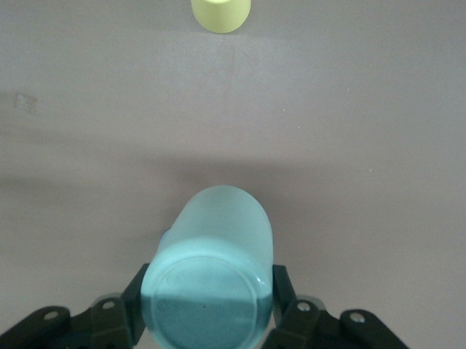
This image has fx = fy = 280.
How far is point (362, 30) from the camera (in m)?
0.36
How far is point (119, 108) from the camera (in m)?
0.38
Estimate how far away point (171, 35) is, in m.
0.36
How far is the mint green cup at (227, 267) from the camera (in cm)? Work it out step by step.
True span ≈ 5.5 cm
Opposite edges: (148, 267), (271, 267)
Span in the image = 271 − 148 = 123 px
Distance = focal length × true span / span in the image = 280 × 5.5 / 123 = 12.5 cm
